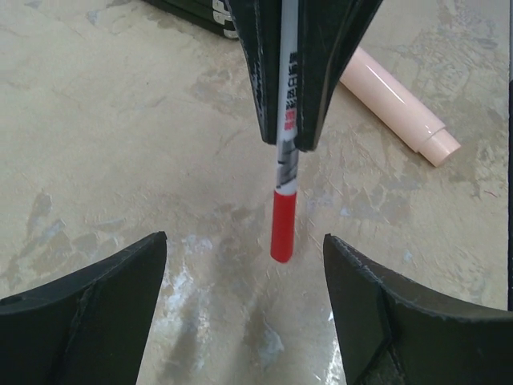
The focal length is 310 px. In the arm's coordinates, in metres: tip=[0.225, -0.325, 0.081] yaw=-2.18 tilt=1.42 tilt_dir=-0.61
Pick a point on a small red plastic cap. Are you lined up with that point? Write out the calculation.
Small red plastic cap: at (284, 210)
Where the gripper would land if lowered straight down: (247, 289)
Gap right in the picture ~ 0.018 m
Gap up in the picture ~ 0.014 m
Picture right, in the arm's axes = (cos(yaw), sin(yaw)) = (cos(-2.18), sin(-2.18)) = (-0.572, -0.820)
Picture up, in the arm's axes = (-sin(yaw), cos(yaw)) = (0.820, -0.572)
Move = gap right * picture right + gap up * picture up = 0.018 * (-0.572, -0.820) + 0.014 * (0.820, -0.572) = (0.001, -0.023) m
New position = tip + move = (0.225, -0.325) + (0.001, -0.023) = (0.226, -0.348) m
Length of the move = sqrt(0.001**2 + (-0.023)**2) = 0.023 m
Lined up (within 0.02 m)? 0.023 >= 0.02, so no
